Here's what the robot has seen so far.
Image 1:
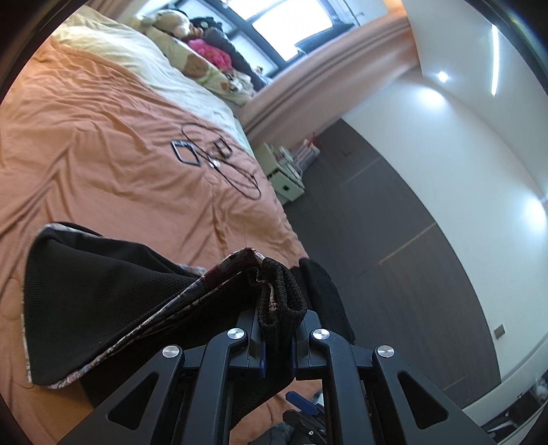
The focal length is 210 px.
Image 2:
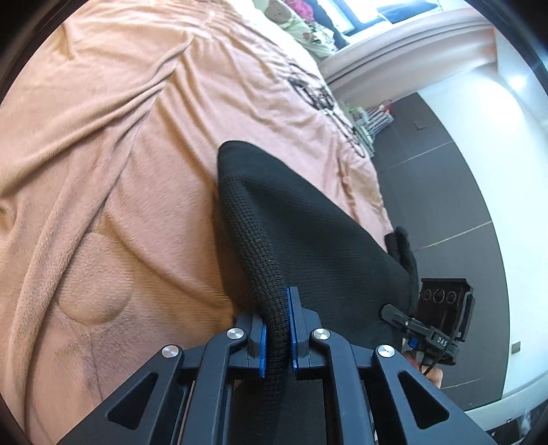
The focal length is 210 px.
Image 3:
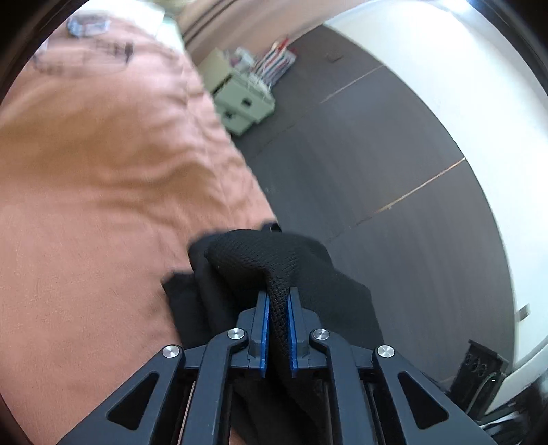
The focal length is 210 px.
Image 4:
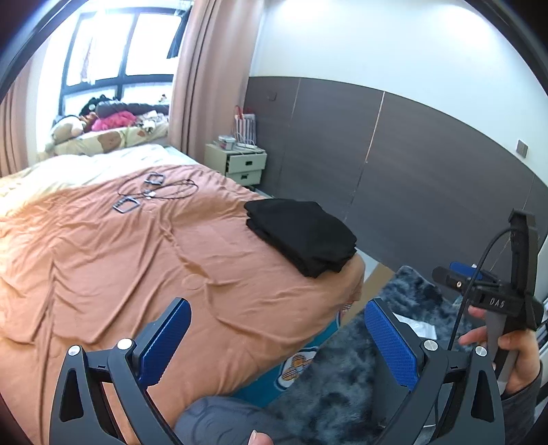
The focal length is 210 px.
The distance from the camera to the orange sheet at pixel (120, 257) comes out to forty-five centimetres.
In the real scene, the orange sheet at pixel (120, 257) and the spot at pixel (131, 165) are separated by seventy-six centimetres, point to point.
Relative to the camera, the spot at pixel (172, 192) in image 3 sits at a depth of nineteen centimetres.
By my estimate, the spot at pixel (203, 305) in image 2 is twelve centimetres from the camera.
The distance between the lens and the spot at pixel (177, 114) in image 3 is twenty-two centimetres.
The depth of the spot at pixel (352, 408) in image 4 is fifty-five centimetres.
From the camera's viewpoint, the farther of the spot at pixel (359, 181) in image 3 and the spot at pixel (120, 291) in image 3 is the spot at pixel (359, 181) in image 3.
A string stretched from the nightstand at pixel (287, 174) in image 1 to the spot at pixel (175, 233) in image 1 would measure one hundred thirty-one centimetres.
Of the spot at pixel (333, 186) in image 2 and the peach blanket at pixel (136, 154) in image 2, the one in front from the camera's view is the peach blanket at pixel (136, 154) in image 2.
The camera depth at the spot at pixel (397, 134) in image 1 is one hundred forty centimetres.
